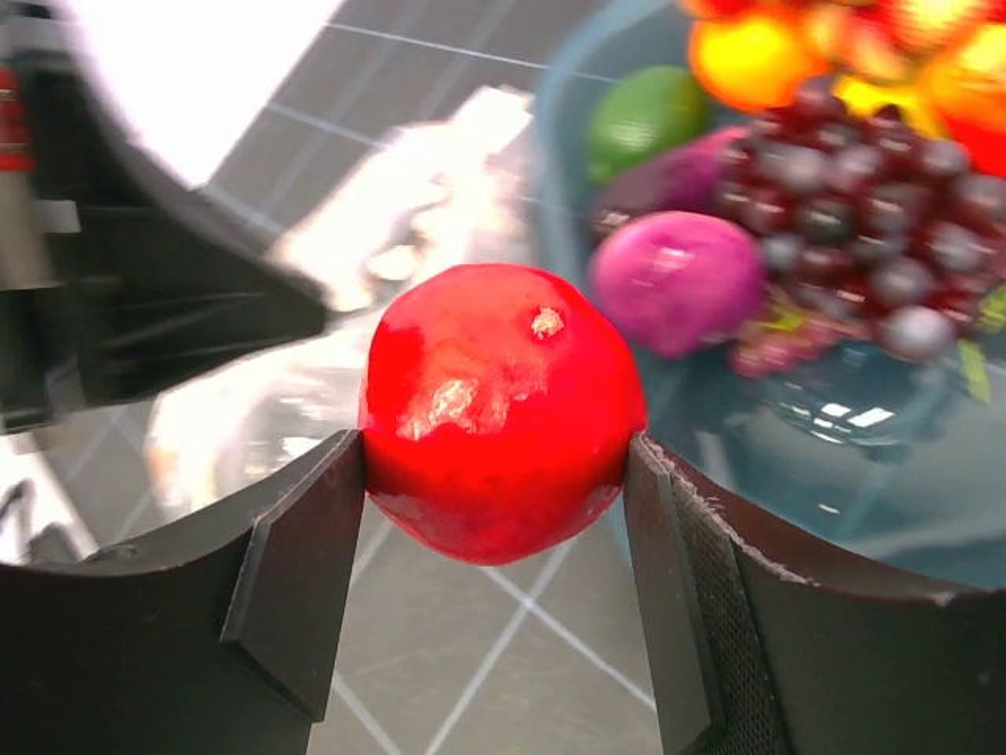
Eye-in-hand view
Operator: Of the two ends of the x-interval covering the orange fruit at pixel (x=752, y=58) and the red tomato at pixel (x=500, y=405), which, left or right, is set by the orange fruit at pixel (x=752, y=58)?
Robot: right
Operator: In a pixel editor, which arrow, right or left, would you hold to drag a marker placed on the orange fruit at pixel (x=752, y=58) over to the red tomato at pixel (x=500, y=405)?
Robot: left
